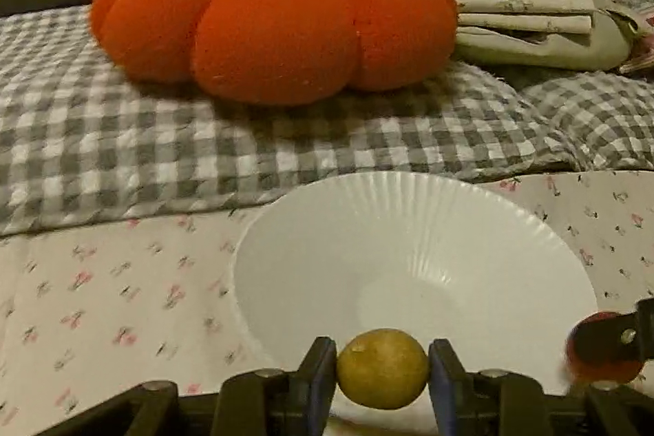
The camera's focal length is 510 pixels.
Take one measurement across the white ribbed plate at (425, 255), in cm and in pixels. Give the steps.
Physical span ≈ 21.2 cm
Opposite edges: (232, 260), (594, 292)
Span in pixels = √((594 − 232)² + (292 − 260)²) = 363 px
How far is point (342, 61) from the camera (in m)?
0.372
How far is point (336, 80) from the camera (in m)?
0.382
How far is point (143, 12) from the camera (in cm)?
33.9
